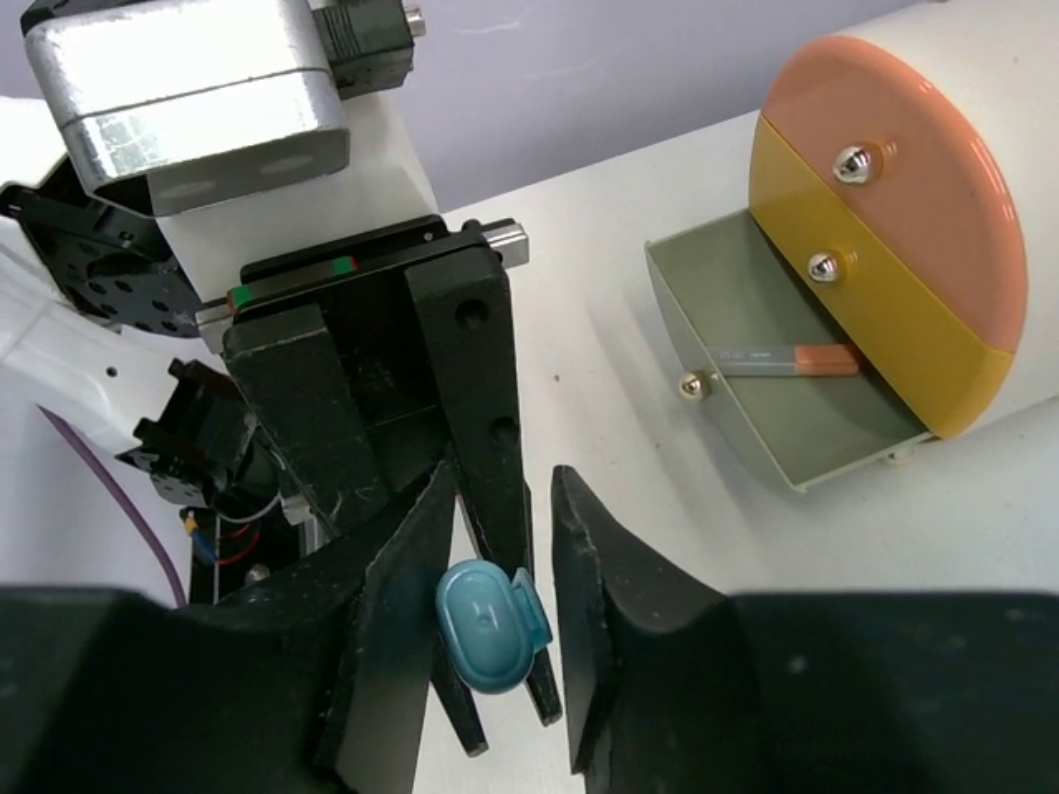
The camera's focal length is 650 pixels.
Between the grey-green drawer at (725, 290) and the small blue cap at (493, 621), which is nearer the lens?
The small blue cap
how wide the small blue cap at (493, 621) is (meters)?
Approx. 0.018 meters
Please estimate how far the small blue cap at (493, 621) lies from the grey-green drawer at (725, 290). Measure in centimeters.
Approx. 44.2 centimeters
